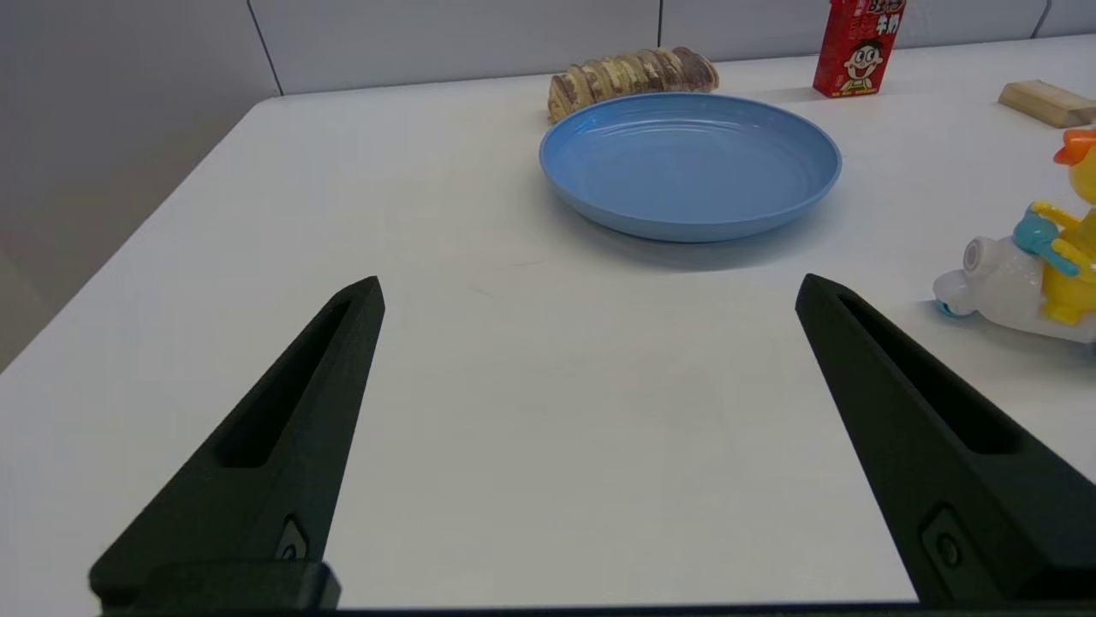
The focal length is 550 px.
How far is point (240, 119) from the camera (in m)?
0.594
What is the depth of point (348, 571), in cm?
19.5
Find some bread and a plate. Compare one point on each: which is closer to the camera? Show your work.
Bread: pixel (632, 77), depth ~ 46.2 cm
Plate: pixel (689, 165), depth ~ 39.7 cm
Depths: 39.7 < 46.2
Closer: plate
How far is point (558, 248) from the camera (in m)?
0.339
